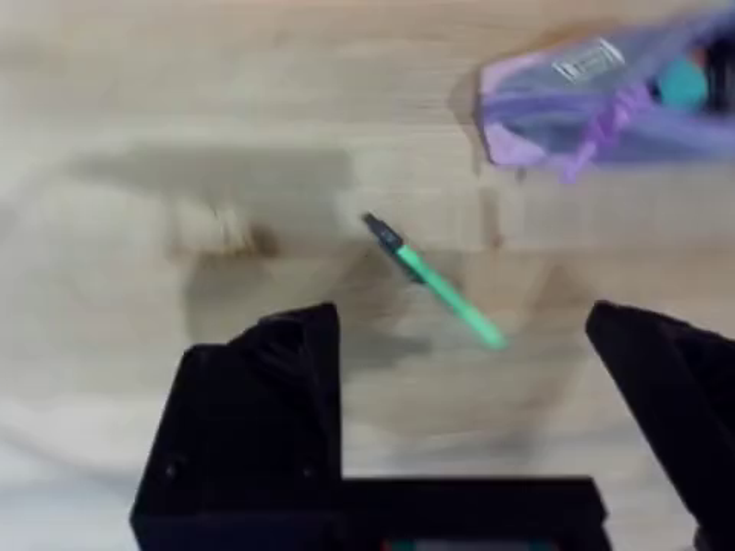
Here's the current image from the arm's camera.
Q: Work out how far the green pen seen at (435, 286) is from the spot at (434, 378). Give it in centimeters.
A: 7
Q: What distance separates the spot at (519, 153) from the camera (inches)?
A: 16
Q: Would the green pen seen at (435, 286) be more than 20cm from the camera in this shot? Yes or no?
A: Yes
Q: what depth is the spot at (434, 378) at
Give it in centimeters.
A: 42
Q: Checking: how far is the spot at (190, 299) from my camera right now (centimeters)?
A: 36
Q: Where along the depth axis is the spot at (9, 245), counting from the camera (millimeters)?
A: 326
